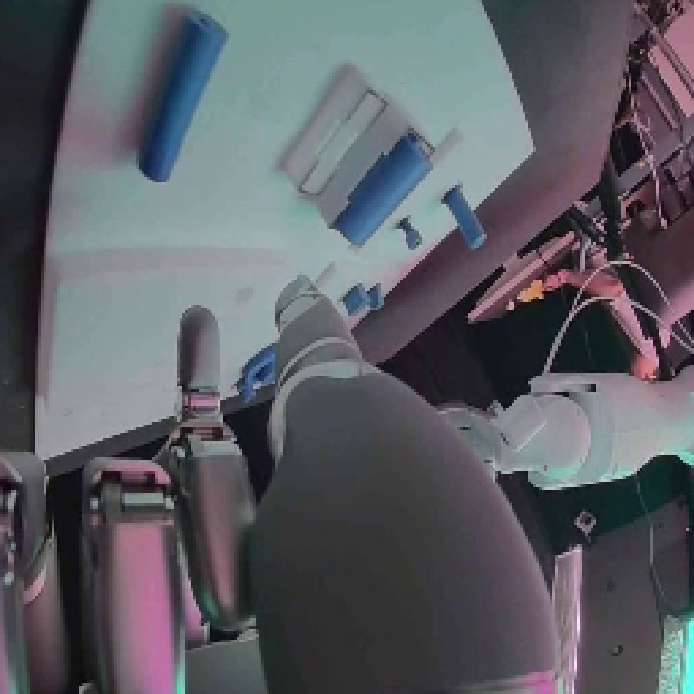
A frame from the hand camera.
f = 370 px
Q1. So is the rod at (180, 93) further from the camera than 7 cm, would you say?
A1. Yes

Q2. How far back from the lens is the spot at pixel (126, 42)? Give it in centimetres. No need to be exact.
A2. 9 cm

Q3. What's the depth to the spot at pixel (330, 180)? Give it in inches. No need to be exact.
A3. 8 in

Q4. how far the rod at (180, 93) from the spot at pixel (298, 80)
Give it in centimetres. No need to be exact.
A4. 6 cm

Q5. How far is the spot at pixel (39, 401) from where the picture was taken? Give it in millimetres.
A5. 184 mm

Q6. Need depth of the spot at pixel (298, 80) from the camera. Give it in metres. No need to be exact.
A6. 0.14 m

